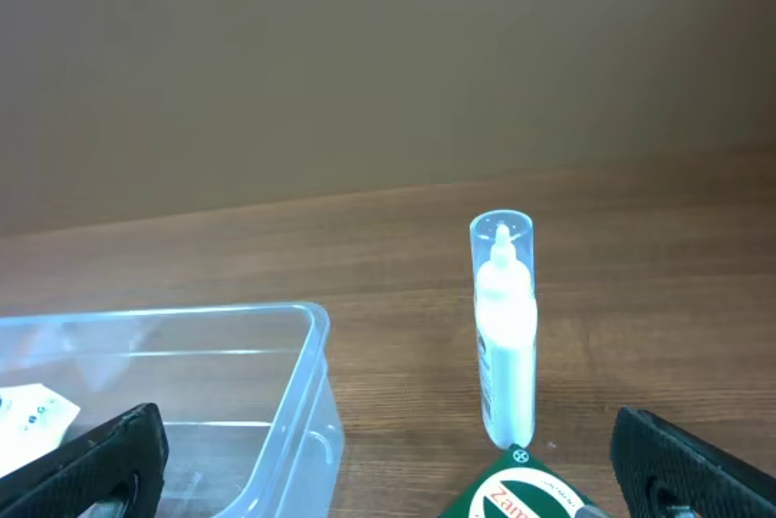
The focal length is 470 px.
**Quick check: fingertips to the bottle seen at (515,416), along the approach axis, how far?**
approximately 12 cm

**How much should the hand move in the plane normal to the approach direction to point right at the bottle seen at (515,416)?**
6 cm right; 11 cm down

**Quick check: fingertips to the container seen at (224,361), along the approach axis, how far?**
approximately 17 cm

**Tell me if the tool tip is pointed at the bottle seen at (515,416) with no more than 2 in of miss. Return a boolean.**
false

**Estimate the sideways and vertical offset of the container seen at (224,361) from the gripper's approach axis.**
11 cm left; 11 cm down

